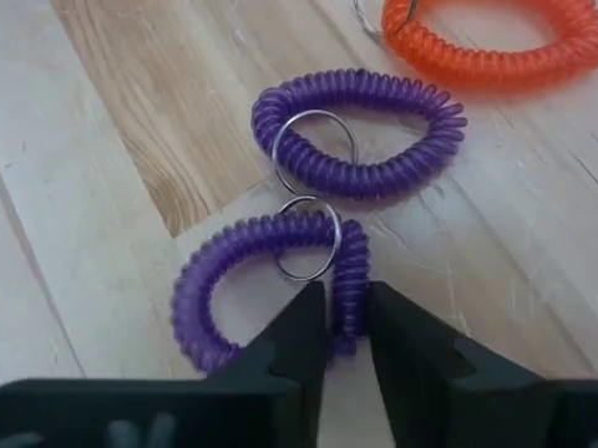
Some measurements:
Can you tell me which is farther away, the point at (315, 336) or the point at (224, 283)?
(1) the point at (315, 336) (2) the point at (224, 283)
(2) the point at (224, 283)

What's farther from the viewpoint: the point at (152, 120) or the point at (176, 325)?
(1) the point at (176, 325) (2) the point at (152, 120)
(2) the point at (152, 120)

Which of these two is further from the camera: the point at (160, 95), the point at (555, 326)?
(1) the point at (160, 95) (2) the point at (555, 326)
(1) the point at (160, 95)

What's the camera's distance to the point at (446, 31)?
(1) 23 centimetres (2) 12 centimetres
(2) 12 centimetres

dist the point at (224, 283) to the point at (176, 325)? Measure in centimeters. Round it.
2 centimetres

Quick check: how far is the point at (315, 336) from the point at (152, 120)?
(1) 9 centimetres (2) 5 centimetres
(1) 9 centimetres

